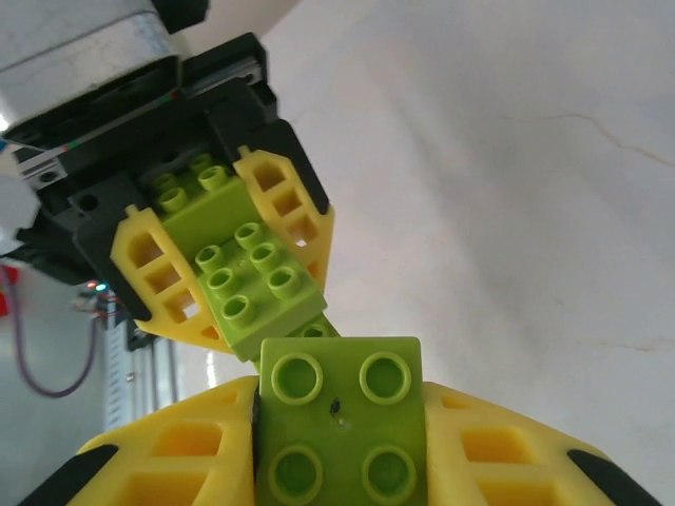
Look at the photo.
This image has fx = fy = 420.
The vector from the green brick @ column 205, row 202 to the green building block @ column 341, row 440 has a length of 98 mm.
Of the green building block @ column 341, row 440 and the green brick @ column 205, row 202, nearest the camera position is the green building block.
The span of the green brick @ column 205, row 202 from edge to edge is 31 mm.
